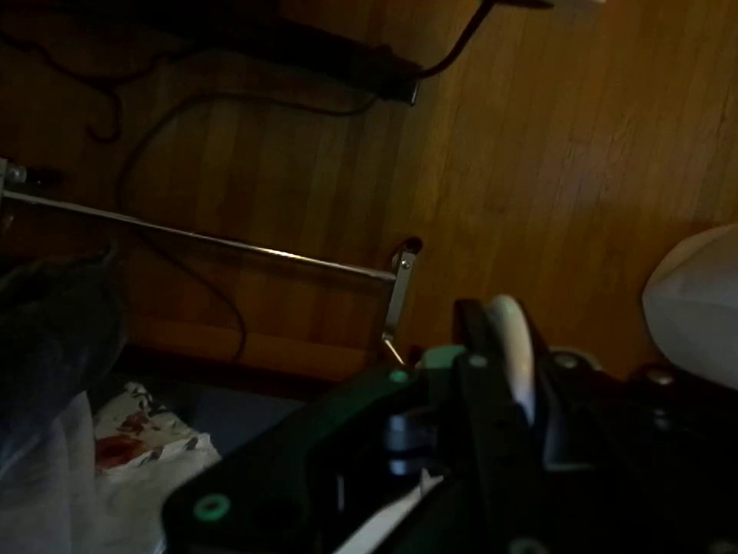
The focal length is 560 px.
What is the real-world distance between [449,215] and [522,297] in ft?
0.839

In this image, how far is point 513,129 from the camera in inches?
47.02

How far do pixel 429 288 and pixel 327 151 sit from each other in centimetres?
35.7

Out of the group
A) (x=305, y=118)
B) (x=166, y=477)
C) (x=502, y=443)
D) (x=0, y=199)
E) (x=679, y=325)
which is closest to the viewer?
(x=502, y=443)

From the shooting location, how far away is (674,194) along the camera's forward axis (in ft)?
4.258

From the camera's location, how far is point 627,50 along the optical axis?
122.1cm

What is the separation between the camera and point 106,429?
0.532 meters

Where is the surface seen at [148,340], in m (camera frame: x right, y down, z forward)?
(-0.427, 0.123, 1.109)

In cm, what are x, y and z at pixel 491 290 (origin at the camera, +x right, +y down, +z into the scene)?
(27.2, 3.0, 124.1)

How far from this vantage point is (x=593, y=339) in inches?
51.69

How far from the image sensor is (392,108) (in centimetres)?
112.9

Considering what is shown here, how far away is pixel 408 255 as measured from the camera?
1109 millimetres

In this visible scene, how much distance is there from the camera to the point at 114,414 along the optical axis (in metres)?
0.560

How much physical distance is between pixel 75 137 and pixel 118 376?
0.577 meters

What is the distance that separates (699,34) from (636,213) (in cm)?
42.0

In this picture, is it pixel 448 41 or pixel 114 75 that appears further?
pixel 448 41

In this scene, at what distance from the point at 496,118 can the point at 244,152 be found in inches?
20.65

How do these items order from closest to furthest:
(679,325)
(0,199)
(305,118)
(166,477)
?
(166,477), (0,199), (305,118), (679,325)

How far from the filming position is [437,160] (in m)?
1.167

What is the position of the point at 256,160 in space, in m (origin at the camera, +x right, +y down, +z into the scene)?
(-0.215, -0.224, 1.092)

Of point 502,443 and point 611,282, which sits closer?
point 502,443

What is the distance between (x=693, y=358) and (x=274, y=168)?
0.985 meters
